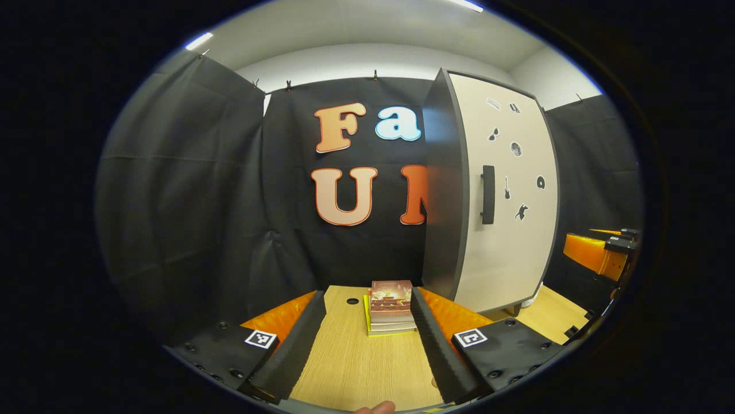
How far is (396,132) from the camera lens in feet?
2.949

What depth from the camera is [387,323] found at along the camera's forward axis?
1.640 ft

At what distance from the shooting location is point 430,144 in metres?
0.648

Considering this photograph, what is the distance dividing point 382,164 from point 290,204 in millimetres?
545

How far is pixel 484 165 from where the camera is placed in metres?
0.341

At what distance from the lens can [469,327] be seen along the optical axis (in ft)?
0.239

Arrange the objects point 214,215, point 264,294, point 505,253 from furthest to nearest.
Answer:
point 264,294
point 214,215
point 505,253

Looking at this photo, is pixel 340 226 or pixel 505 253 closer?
pixel 505 253

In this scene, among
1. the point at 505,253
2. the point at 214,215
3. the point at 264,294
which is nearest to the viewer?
the point at 505,253

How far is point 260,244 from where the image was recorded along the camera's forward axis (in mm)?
810

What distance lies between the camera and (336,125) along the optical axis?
0.912 metres

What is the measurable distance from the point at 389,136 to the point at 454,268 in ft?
2.590

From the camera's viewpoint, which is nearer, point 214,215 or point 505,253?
point 505,253

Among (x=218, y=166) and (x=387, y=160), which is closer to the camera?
(x=218, y=166)

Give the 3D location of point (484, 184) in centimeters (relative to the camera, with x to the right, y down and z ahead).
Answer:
(26.8, -6.4, 34.7)

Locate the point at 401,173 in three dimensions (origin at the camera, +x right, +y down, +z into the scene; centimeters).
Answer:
(17.8, -20.6, 89.6)

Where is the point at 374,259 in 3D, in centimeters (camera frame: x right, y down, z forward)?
(4.7, 29.9, 94.3)

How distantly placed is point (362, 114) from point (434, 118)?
0.504 meters

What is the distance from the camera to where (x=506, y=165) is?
36.3 centimetres

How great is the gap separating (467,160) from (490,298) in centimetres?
46.0

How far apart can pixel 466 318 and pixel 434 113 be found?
683 millimetres

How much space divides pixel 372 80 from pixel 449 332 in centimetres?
130.9

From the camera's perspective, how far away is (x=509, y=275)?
39.1 centimetres
